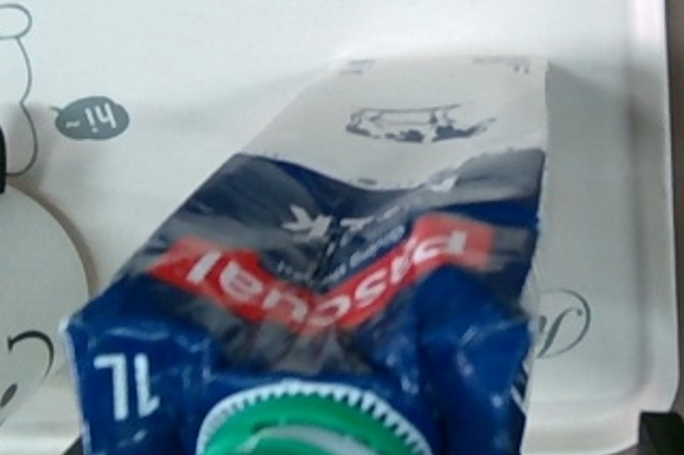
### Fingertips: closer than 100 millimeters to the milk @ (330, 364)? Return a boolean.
true

